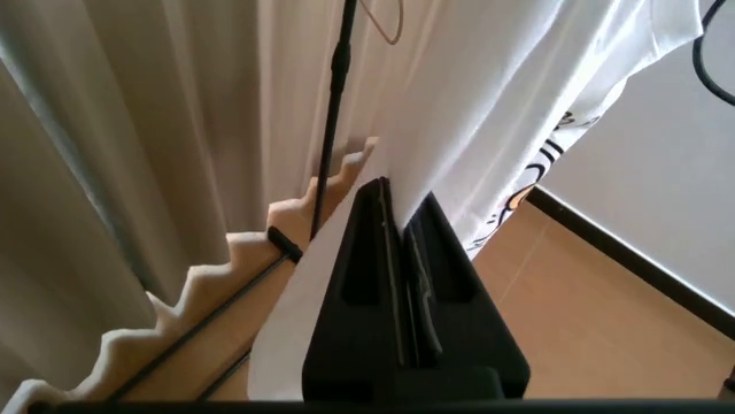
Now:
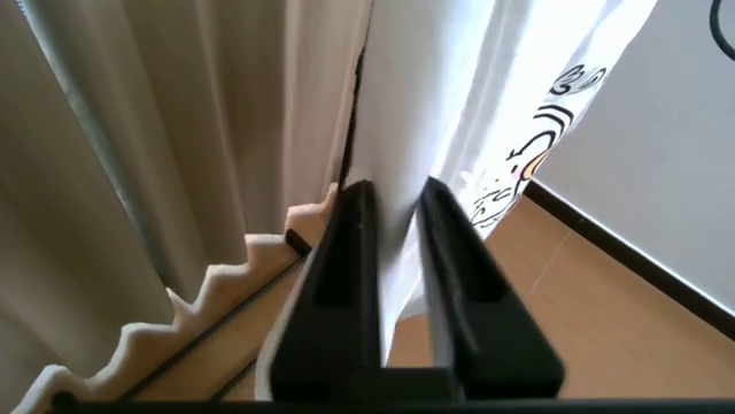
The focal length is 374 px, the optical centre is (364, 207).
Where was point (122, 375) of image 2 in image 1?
[104, 384]
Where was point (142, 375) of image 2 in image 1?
[125, 381]
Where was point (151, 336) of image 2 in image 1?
[132, 342]
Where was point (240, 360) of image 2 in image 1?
[226, 359]
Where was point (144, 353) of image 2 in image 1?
[125, 359]
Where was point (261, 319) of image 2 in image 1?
[245, 318]
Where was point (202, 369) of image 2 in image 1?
[187, 372]
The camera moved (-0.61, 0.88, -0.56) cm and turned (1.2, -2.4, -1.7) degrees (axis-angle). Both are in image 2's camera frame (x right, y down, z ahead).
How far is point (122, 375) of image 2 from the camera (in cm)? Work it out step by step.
In image 1: (104, 384)
Lens distortion: small
With the camera's turn undone = (104, 384) rotated by (-1.2, 2.4, 1.7) degrees = (119, 381)
Disparity in y = 381 - 375 = 6 px, too small to triangulate
Depth ~ 99.4 cm
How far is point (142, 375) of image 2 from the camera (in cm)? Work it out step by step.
In image 1: (125, 381)
Lens distortion: small
With the camera's turn undone = (125, 381) rotated by (-1.2, 2.4, 1.7) degrees = (139, 379)
Disparity in y = 379 - 375 = 4 px, too small to triangulate
Depth ~ 100.4 cm
